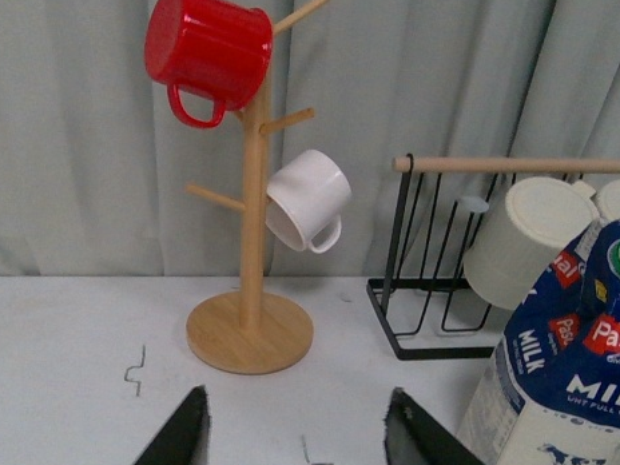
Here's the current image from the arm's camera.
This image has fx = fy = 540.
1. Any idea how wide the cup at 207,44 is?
roughly 89 millimeters
